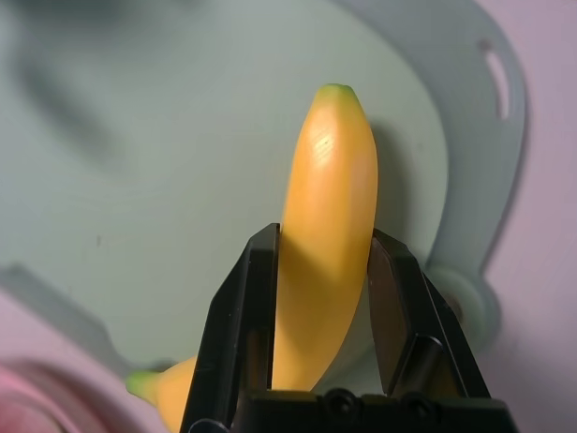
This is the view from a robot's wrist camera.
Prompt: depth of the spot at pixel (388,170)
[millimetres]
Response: 143 millimetres

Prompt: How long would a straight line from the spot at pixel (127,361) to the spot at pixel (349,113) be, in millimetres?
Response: 165 millimetres

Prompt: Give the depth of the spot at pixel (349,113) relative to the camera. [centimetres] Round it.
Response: 11 centimetres

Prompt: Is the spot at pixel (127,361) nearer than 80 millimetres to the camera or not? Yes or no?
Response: no

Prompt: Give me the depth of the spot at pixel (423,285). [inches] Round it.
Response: 4 inches

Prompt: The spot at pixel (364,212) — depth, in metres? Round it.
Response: 0.12 metres

